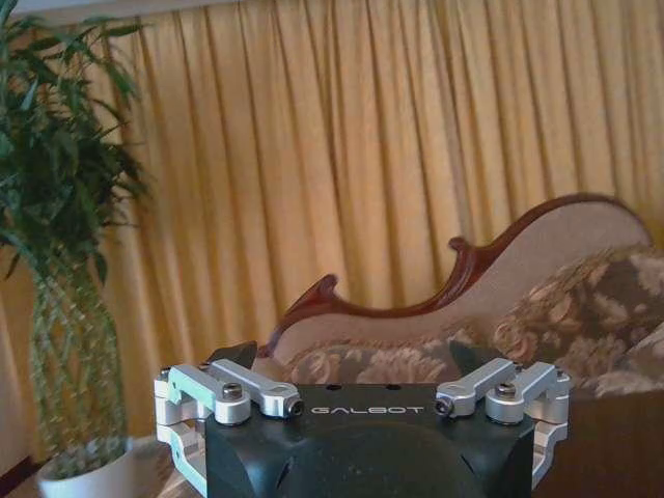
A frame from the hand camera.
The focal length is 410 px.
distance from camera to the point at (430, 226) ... 221.6 cm
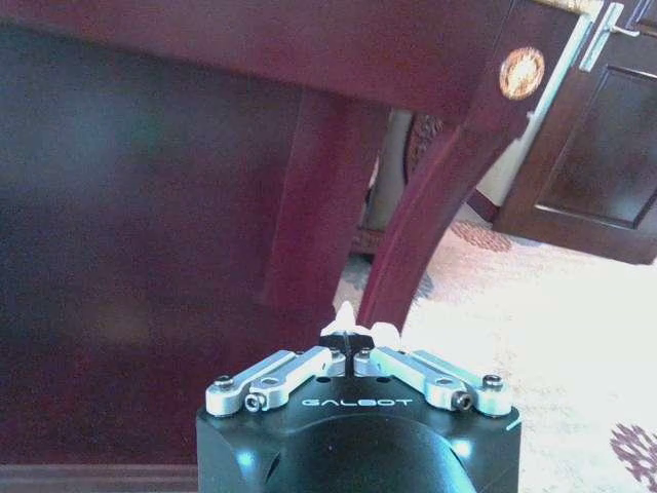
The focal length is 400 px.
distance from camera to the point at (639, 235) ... 197.5 cm
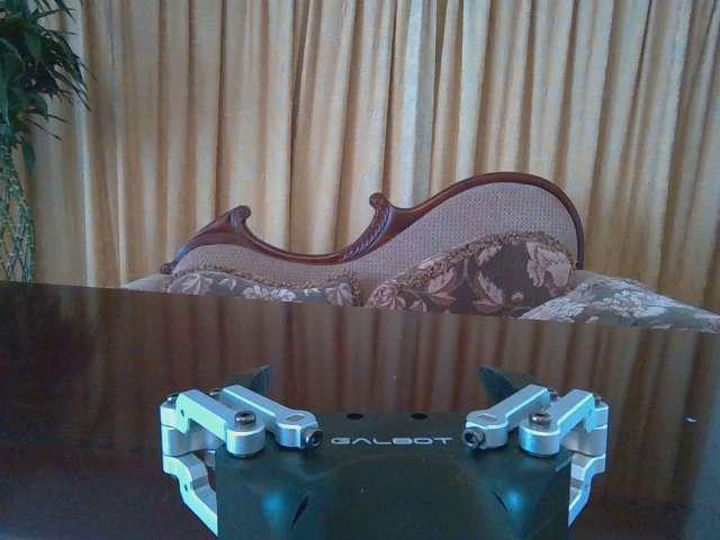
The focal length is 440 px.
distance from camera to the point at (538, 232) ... 150.2 cm
